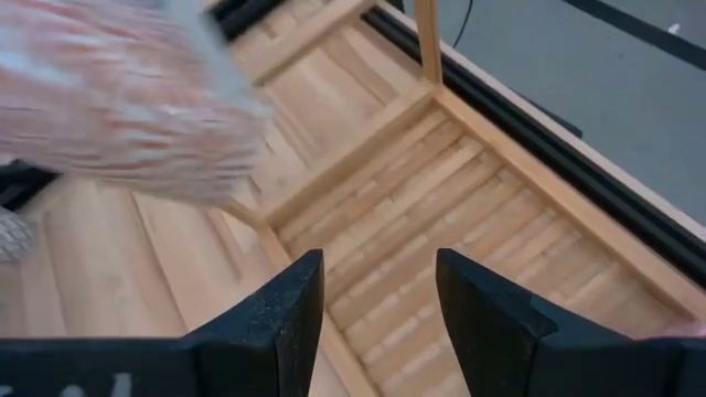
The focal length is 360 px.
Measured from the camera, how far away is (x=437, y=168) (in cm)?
35.9

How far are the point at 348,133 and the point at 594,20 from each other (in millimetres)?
1321

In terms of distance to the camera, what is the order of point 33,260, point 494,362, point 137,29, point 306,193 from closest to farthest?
point 494,362, point 137,29, point 306,193, point 33,260

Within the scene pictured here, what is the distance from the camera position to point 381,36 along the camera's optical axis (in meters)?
0.459

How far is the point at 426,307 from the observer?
12.14 inches

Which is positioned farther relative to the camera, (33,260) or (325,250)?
(33,260)

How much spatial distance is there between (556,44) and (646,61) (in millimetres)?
271

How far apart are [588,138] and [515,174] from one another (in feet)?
3.205

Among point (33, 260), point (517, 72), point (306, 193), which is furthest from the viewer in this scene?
point (517, 72)

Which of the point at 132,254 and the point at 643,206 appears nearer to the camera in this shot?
the point at 643,206

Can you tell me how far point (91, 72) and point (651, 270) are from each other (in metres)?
0.358

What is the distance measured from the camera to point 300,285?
0.079 metres

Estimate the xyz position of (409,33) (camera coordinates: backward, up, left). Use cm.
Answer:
(-43.3, 20.1, -7.3)

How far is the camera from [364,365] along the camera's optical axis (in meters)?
0.301

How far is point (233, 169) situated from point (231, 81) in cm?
3.5

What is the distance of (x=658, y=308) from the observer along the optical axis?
26.5 centimetres

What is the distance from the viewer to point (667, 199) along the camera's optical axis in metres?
0.973

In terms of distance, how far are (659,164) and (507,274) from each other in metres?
1.048

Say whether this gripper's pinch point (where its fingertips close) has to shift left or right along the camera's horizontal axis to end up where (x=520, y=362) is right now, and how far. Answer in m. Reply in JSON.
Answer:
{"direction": "right", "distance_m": 0.020}

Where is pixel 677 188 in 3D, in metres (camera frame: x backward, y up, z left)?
(-0.979, 0.033, -0.905)

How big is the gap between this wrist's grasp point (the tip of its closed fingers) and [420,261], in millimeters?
227

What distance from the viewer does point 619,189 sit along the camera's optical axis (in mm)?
295

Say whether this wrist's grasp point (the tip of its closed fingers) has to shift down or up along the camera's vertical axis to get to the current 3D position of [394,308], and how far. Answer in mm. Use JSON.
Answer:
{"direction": "down", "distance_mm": 76}

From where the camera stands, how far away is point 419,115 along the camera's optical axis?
1.272 ft

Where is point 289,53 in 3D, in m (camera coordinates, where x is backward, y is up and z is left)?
(-0.251, 0.103, 0.042)

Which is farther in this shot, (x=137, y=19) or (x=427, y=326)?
(x=427, y=326)

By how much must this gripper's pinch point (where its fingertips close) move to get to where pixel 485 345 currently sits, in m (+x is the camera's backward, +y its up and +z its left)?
(0.032, -0.013, -0.019)
